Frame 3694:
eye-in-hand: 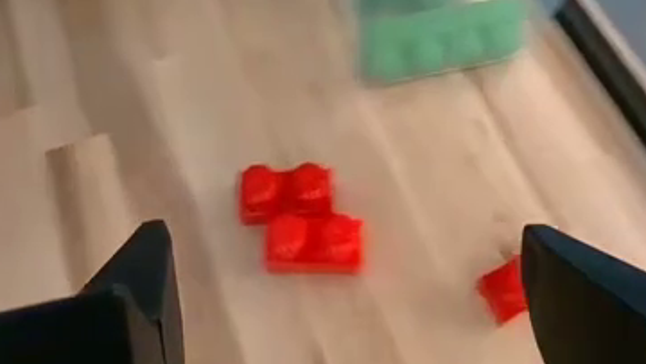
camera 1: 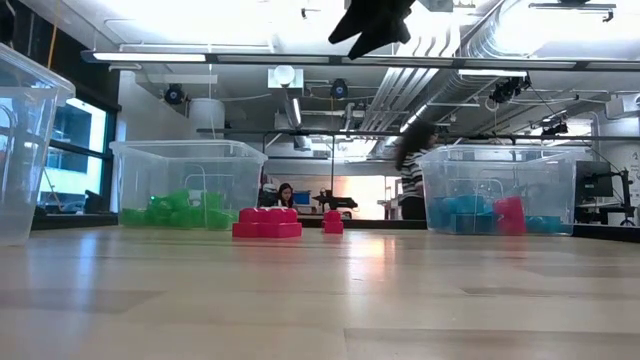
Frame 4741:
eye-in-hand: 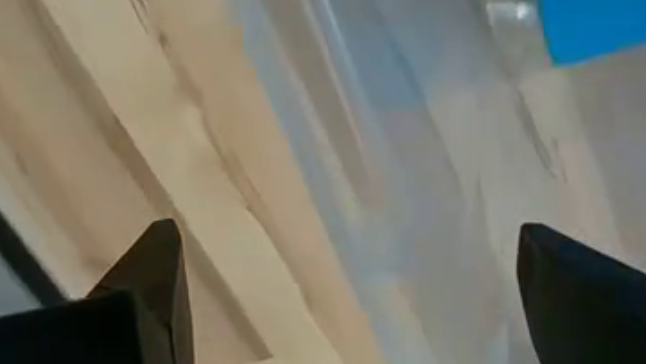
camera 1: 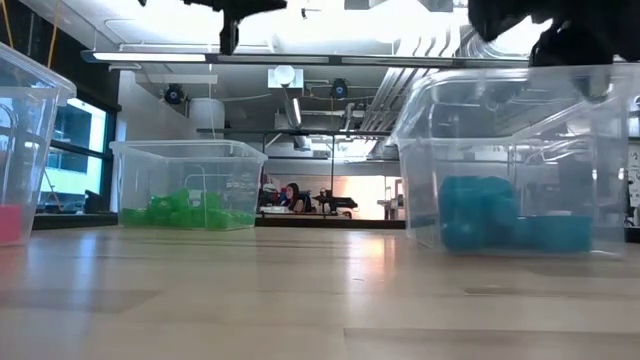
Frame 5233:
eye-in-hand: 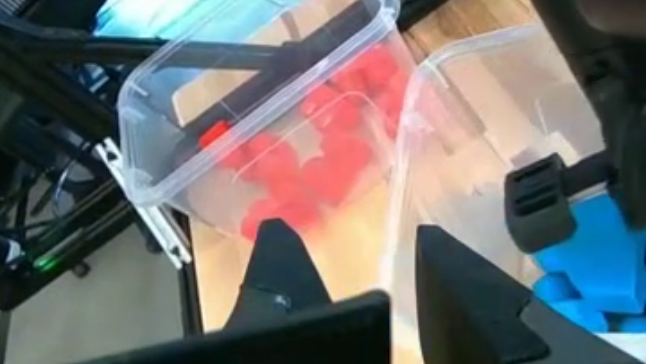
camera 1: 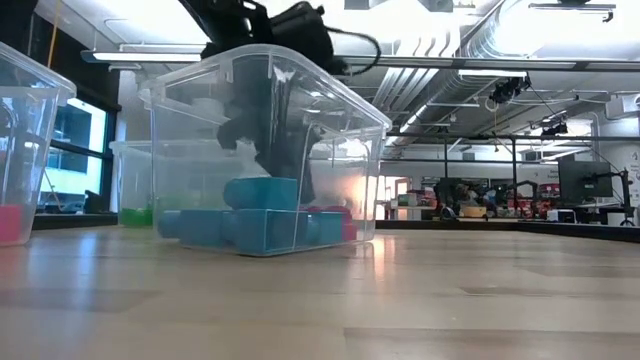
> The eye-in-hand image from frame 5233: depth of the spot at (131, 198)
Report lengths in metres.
0.454 m.
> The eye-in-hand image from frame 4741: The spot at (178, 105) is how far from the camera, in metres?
0.262 m.
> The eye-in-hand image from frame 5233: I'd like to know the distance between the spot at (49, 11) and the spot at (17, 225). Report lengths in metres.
1.010 m.
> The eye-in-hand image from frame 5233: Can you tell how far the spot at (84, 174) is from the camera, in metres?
2.428 m.
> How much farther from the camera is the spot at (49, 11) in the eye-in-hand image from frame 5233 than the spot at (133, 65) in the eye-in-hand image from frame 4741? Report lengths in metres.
2.015 m.
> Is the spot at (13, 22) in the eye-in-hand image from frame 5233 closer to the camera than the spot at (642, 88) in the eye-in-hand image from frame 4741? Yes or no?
No.
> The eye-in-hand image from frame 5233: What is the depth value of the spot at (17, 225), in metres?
2.726 m.
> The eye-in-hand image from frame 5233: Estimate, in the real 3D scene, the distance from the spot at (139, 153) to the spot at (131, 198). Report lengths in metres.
0.060 m.
